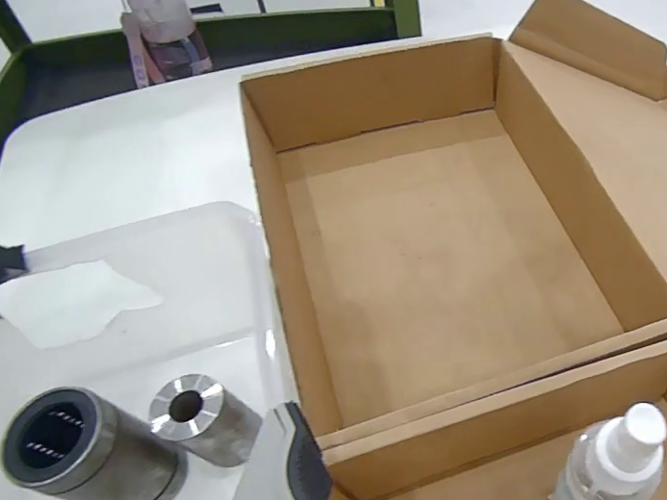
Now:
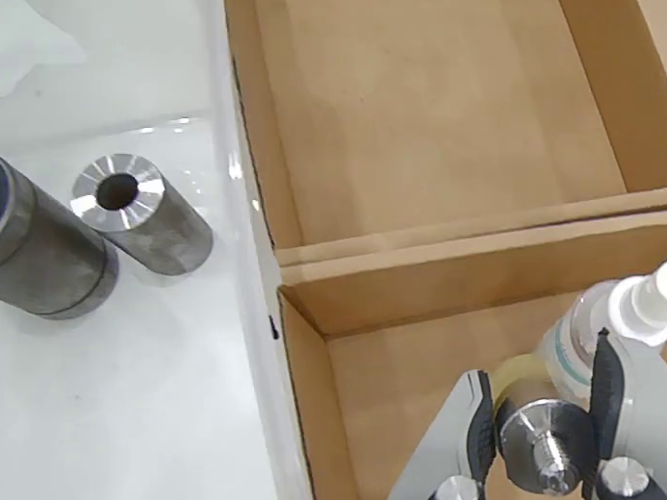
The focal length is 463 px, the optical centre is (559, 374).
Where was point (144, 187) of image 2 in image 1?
[208, 398]
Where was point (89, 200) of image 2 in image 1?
[163, 418]
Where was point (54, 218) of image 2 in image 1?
[134, 433]
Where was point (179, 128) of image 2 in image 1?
[233, 347]
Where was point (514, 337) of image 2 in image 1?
[537, 479]
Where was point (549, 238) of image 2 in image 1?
[546, 389]
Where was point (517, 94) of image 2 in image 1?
[514, 266]
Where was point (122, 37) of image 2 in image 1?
[190, 282]
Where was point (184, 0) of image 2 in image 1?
[236, 249]
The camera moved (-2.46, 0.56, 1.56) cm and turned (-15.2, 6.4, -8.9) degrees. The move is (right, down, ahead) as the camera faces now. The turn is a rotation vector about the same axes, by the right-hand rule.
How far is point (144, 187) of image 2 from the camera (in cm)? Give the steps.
In image 1: (208, 398)
Lens distortion: too large to triangulate
Depth ~ 19.2 cm
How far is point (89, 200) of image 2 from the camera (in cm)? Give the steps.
In image 1: (163, 418)
Lens distortion: too large to triangulate
Depth ~ 18.6 cm
